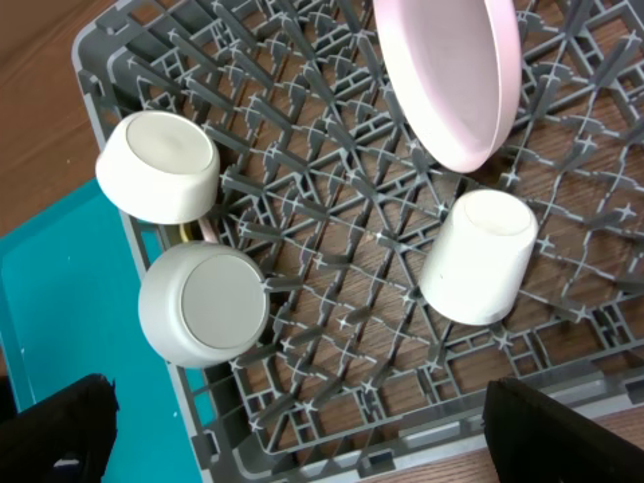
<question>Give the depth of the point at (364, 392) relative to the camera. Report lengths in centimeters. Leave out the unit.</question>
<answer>40.3</answer>
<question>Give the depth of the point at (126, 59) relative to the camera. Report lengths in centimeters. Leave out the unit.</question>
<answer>47.0</answer>
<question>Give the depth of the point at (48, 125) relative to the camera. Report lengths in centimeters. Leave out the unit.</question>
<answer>57.8</answer>
